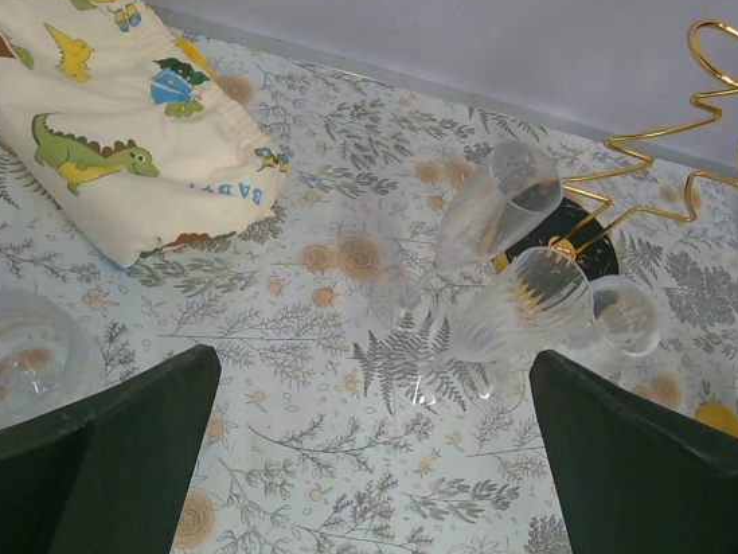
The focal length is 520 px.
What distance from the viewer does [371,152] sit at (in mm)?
566

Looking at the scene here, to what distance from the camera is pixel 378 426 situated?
44.3 centimetres

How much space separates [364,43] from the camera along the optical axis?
2.021 ft

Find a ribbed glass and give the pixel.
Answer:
(524, 304)

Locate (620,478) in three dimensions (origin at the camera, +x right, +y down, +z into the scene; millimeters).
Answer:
(46, 37, 93)

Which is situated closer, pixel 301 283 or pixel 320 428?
pixel 320 428

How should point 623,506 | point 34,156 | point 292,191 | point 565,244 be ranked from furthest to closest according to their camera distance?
point 565,244 > point 292,191 > point 34,156 > point 623,506

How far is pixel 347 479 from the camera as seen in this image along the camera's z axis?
1.369 feet

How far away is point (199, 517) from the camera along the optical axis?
376 millimetres

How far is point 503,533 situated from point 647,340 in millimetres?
215

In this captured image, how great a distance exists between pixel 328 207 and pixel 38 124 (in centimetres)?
24.6

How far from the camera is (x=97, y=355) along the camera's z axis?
400mm

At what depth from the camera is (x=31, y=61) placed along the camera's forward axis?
0.432 meters

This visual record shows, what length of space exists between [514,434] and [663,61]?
484 mm

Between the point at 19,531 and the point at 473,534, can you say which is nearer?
the point at 19,531

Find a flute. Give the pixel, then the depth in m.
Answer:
[494,210], 0.321 m

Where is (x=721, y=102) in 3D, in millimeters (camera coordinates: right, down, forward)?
(467, -231, 682)

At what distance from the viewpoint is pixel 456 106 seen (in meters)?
0.636

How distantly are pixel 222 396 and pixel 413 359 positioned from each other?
6.73 inches
